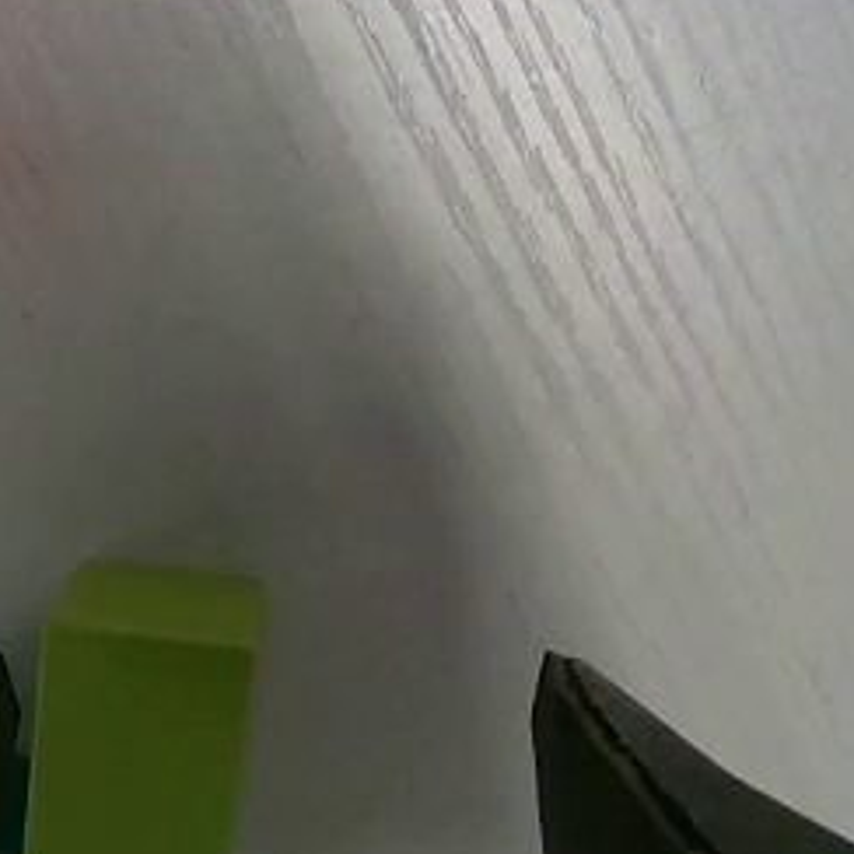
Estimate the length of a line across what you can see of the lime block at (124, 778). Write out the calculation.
Real size ≈ 2.5 cm
Edges: (32, 767), (241, 794)
Apparent size = √((241 − 32)² + (794 − 767)²) = 211 px
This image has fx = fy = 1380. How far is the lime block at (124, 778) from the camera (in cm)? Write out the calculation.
Distance = focal length × real size / apparent size = 1380 × 2.5 / 211 = 16.4 cm
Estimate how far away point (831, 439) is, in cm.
17.7
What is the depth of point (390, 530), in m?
0.180
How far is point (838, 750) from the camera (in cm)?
19.0
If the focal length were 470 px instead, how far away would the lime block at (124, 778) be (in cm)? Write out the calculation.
Distance = focal length × real size / apparent size = 470 × 2.5 / 211 = 5.6 cm
